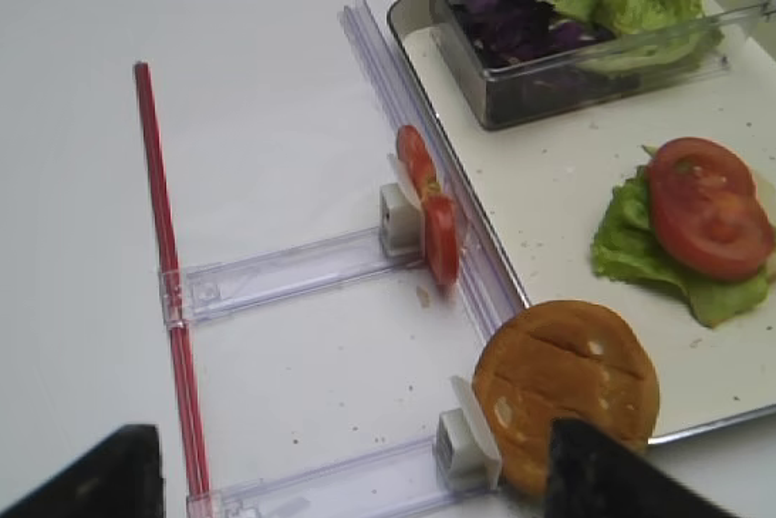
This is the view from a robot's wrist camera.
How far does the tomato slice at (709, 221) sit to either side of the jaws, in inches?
About 7.4 inches right, I think.
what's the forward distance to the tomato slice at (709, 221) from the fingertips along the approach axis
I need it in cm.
24.9 centimeters more.
